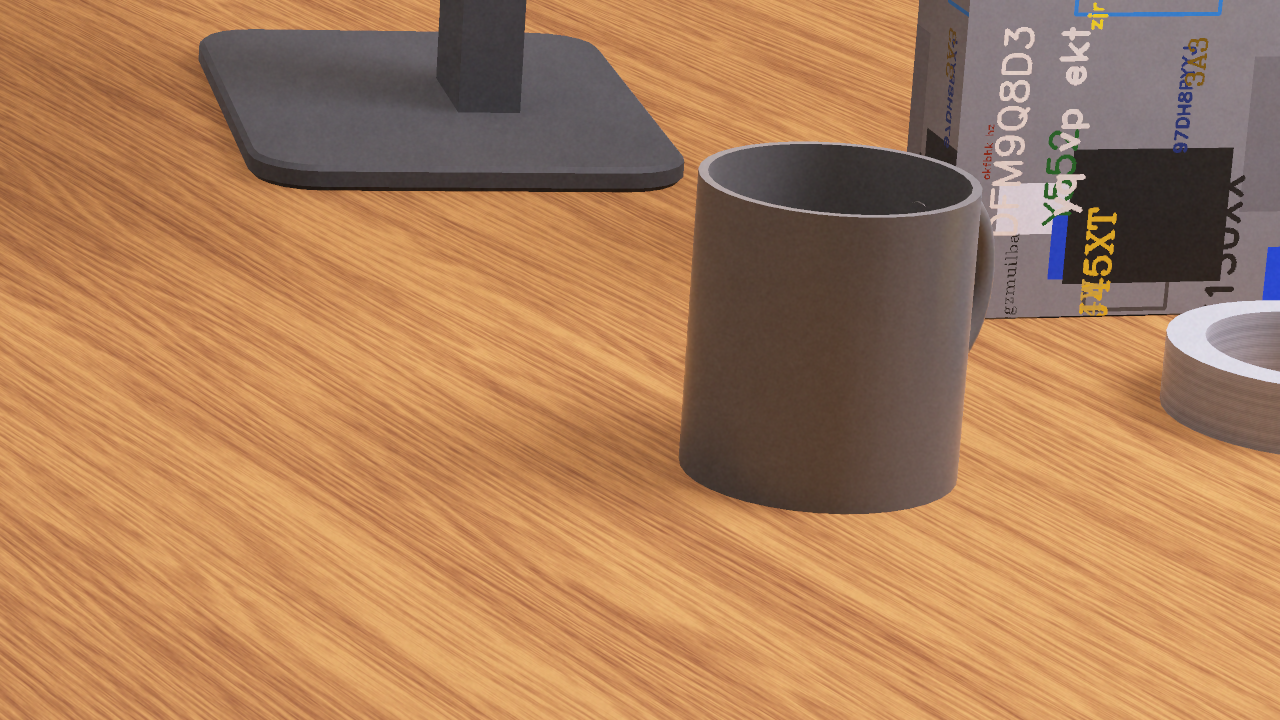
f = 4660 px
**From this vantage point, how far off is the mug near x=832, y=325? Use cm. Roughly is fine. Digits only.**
143

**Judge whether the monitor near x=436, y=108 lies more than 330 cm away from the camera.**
no

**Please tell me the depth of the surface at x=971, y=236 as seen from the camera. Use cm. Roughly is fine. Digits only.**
145

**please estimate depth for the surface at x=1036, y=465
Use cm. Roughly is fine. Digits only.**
150

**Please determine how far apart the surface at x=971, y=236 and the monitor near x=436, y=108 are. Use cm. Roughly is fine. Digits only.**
45

